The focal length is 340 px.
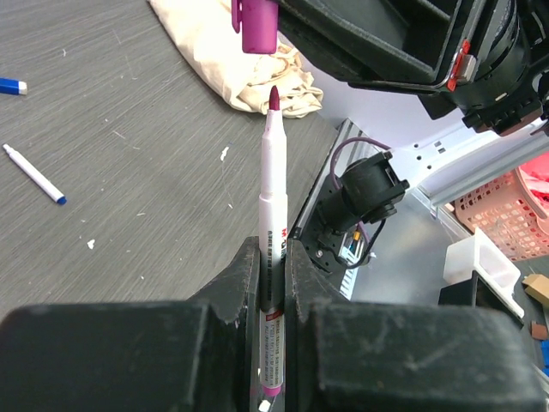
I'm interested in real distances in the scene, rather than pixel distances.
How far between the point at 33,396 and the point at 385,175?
0.464 meters

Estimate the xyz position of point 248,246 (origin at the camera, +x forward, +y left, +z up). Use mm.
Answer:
(131, 10, -15)

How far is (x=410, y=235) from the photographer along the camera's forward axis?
69.7 centimetres

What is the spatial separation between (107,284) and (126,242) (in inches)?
1.98

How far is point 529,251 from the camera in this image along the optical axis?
0.798 m

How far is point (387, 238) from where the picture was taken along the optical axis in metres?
0.647

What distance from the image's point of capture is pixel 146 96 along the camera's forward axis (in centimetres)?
48.1

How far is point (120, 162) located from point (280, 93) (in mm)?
325

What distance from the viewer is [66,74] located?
0.426m

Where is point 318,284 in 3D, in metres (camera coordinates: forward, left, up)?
(0.093, -0.012, -0.021)

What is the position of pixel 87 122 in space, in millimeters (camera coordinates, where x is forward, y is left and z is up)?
(411, 231, 105)

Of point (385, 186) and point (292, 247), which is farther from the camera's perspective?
point (385, 186)

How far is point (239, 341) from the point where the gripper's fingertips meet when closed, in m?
0.081

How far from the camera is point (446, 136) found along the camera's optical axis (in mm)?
440

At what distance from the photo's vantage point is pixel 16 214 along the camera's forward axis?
1.061 ft

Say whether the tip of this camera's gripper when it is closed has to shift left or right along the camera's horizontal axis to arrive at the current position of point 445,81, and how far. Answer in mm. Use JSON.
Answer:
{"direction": "right", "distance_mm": 71}

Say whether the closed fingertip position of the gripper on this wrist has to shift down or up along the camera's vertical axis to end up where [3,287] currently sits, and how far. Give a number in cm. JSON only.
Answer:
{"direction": "down", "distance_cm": 5.4}

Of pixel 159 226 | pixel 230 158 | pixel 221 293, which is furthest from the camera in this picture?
pixel 230 158

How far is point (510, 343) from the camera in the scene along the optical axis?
0.105 feet

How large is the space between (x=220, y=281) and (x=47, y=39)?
504 mm

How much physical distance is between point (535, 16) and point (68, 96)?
46.4 centimetres

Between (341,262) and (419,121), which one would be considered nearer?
(341,262)

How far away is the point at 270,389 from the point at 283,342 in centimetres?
2.4

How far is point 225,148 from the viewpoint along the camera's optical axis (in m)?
0.521

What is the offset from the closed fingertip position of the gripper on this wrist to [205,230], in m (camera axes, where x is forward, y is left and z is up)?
(0.285, 0.087, -0.013)

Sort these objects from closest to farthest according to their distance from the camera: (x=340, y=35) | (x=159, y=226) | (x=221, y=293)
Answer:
1. (x=221, y=293)
2. (x=340, y=35)
3. (x=159, y=226)
